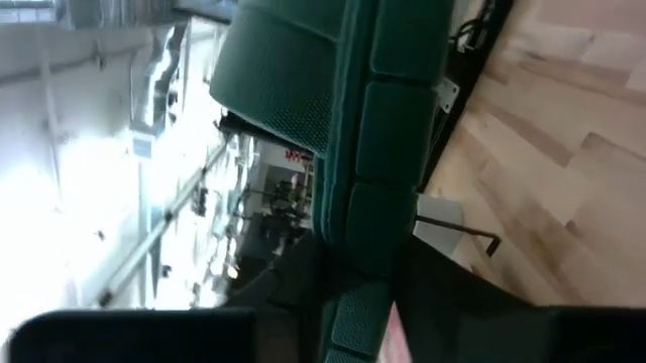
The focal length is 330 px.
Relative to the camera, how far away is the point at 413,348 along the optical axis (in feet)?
0.26

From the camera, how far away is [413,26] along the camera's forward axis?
0.07 meters

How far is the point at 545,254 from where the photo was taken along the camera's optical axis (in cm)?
33.8

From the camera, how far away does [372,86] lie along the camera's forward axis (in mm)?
74

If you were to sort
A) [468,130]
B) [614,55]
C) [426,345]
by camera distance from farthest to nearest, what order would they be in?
1. [468,130]
2. [614,55]
3. [426,345]

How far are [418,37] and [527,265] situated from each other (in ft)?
1.21

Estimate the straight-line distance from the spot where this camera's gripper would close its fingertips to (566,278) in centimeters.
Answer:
30.2

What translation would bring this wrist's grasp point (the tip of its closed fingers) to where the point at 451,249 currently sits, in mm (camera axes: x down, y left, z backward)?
(81, -184, -394)

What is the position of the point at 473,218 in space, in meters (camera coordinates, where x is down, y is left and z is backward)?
(0.049, -0.218, -0.480)

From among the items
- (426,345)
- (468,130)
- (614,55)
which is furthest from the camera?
(468,130)

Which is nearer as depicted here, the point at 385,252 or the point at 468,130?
the point at 385,252

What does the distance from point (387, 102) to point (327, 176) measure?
0.02m

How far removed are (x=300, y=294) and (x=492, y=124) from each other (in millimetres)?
509

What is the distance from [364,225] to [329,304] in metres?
0.03

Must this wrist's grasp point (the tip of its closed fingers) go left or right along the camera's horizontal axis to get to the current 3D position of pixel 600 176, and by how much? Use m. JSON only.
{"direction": "right", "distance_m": 0.242}

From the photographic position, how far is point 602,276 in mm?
275

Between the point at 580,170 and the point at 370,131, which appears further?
the point at 580,170

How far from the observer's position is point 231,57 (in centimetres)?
8.5

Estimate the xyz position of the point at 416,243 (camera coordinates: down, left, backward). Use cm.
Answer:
(1.6, -2.5, -9.0)

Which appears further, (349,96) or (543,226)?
(543,226)

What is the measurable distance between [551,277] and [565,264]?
0.067 feet

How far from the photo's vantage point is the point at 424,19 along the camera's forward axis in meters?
0.07

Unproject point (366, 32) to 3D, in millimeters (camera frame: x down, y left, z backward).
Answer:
(-34, -9, -72)

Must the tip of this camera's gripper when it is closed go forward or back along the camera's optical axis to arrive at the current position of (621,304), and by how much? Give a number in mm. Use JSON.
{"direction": "forward", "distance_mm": 146}

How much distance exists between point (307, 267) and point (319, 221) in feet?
0.06

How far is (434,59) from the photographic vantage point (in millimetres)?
72

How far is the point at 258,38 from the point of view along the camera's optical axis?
0.269 ft
